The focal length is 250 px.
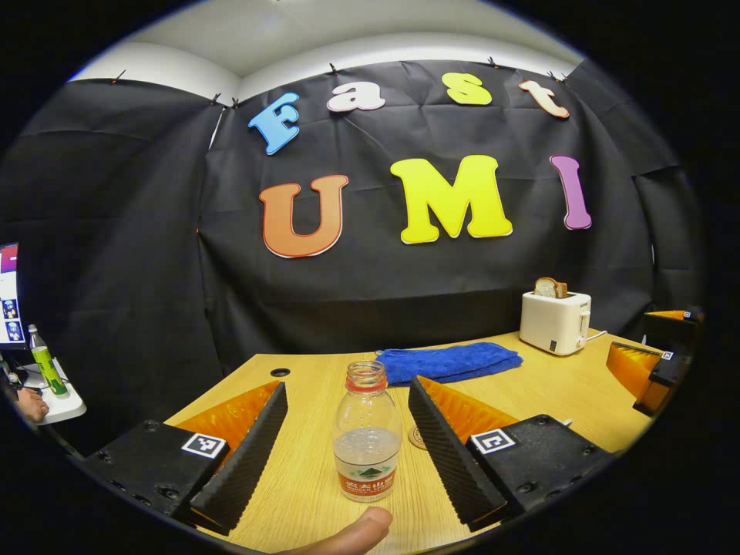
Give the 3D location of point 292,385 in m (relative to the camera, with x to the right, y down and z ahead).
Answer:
(-0.160, 0.260, 0.456)

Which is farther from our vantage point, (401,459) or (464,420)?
(401,459)

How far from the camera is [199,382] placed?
586mm

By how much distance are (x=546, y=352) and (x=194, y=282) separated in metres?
1.04

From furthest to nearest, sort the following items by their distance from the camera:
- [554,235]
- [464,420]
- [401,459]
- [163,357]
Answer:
[554,235]
[163,357]
[401,459]
[464,420]

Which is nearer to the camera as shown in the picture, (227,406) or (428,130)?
(227,406)

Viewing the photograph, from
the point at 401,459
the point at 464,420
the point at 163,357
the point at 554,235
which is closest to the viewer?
the point at 464,420

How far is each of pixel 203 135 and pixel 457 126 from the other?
96.6 cm

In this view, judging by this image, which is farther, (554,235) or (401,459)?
(554,235)

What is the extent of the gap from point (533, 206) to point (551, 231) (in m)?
0.11

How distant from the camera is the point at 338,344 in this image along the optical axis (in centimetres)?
67.4

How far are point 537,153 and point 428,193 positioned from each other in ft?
1.62

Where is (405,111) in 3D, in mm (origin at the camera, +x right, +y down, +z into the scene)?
(134, -631, 645)

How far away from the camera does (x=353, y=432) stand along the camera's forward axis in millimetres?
133

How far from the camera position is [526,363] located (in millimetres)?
450

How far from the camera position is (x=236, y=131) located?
71.7 cm

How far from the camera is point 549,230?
61.8cm

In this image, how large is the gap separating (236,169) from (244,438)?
36.32 inches

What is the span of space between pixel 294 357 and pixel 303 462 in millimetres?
445

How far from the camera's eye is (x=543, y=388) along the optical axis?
1.068 feet

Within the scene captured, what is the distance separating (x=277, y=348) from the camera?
2.306 ft

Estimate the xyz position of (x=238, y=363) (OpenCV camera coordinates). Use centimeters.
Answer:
(-43.6, 32.8, 69.5)

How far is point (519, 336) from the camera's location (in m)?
0.60
